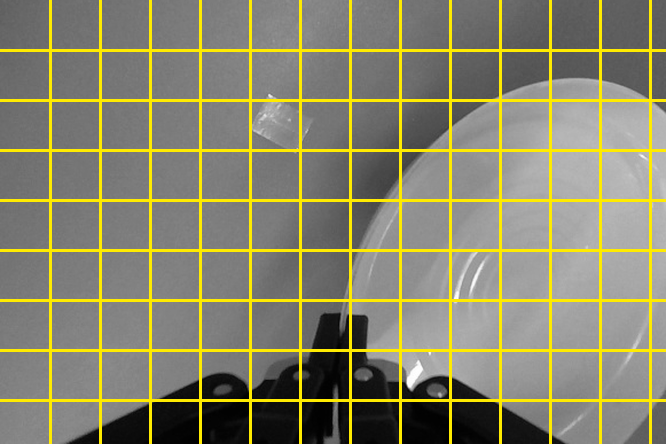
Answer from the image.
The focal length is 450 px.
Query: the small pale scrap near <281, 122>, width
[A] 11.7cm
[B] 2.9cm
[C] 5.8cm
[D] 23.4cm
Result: B
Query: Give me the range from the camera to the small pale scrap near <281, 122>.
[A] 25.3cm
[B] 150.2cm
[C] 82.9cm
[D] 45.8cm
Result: A
